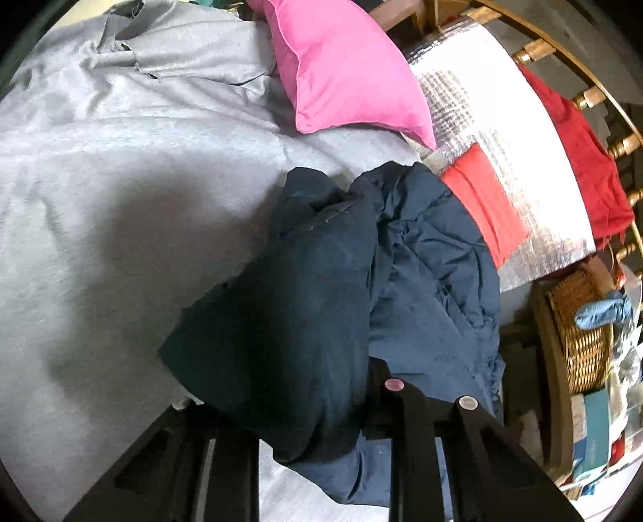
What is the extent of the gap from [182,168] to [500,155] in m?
0.919

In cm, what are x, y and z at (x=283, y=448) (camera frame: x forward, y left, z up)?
(6.5, 1.2, -5.6)

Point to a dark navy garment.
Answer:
[305,289]

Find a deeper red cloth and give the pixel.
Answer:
(578,161)

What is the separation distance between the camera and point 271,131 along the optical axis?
230 mm

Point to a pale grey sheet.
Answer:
(100, 169)

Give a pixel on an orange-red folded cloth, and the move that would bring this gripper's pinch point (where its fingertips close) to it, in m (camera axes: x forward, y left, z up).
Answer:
(482, 201), offset (0.512, -0.516, 0.273)

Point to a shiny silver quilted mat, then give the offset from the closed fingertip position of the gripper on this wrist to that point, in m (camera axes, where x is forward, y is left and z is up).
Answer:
(502, 133), offset (0.429, -0.615, 0.519)

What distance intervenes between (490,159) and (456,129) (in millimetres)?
157

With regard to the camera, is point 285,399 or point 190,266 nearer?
point 285,399

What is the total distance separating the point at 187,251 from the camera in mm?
144

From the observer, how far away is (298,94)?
226 millimetres

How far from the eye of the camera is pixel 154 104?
15.7 cm

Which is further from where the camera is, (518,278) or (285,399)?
(518,278)

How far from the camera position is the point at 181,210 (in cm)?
15.0

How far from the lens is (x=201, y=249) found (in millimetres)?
152

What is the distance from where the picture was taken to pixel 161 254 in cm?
13.0

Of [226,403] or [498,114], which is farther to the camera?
[498,114]

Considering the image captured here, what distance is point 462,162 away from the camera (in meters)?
0.640

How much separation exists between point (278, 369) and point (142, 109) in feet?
0.824

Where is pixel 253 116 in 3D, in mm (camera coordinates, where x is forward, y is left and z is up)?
(255, 85, 201)

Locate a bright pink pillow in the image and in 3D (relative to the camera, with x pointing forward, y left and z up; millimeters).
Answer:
[345, 64], at (218, -30, 258)
